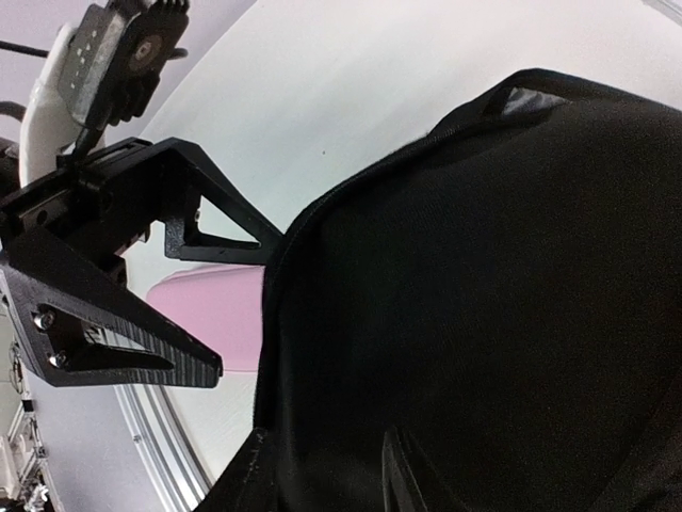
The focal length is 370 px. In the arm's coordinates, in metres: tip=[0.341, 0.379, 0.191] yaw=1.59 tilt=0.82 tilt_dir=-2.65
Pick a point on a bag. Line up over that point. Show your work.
Bag: pixel (472, 352)
Spot straight below the gripper: (410, 402)
Error right in the image ≈ 0.029 m
Error up in the image ≈ 0.022 m
Image right, in the arm's axes = (cos(yaw), sin(yaw)) = (cos(1.59), sin(1.59)) = (-0.019, 1.000)
Image up, in the arm's axes = (-sin(yaw), cos(yaw)) = (-1.000, -0.019)
Move = error right * image right + error up * image up = 0.029 * (-0.019, 1.000) + 0.022 * (-1.000, -0.019) = (-0.023, 0.029) m
Goal = tip + move = (0.341, 0.379) + (-0.023, 0.029) = (0.318, 0.408) m
Length of the move = sqrt((-0.023)^2 + 0.029^2) = 0.037 m
Already lined up (within 0.02 m)? 0.037 >= 0.02, so no
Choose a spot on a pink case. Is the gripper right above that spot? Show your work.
Pink case: pixel (211, 301)
Spot straight below the gripper: (410, 402)
Error right in the image ≈ -0.202 m
Error up in the image ≈ 0.068 m
Image right, in the arm's axes = (cos(yaw), sin(yaw)) = (cos(1.59), sin(1.59)) = (-0.019, 1.000)
Image up, in the arm's axes = (-sin(yaw), cos(yaw)) = (-1.000, -0.019)
Move = error right * image right + error up * image up = -0.202 * (-0.019, 1.000) + 0.068 * (-1.000, -0.019) = (-0.064, -0.203) m
Goal = tip + move = (0.341, 0.379) + (-0.064, -0.203) = (0.277, 0.176) m
Length of the move = sqrt((-0.064)^2 + (-0.203)^2) = 0.213 m
Lined up (within 0.02 m)? 0.213 >= 0.02, so no
